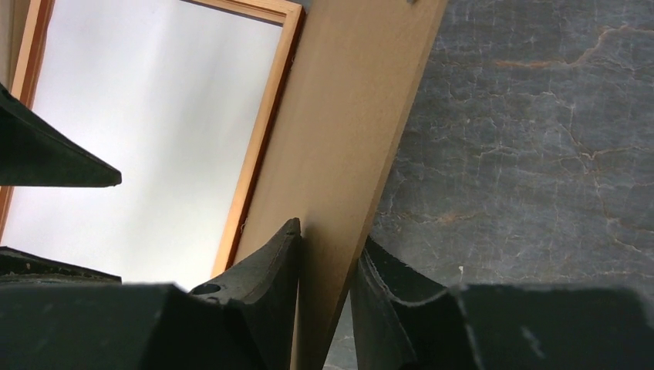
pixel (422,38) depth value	3.5 in.
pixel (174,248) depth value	16.1 in.
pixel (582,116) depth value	13.0 in.
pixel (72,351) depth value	1.2 in.
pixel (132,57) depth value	16.0 in.
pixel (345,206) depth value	4.5 in.
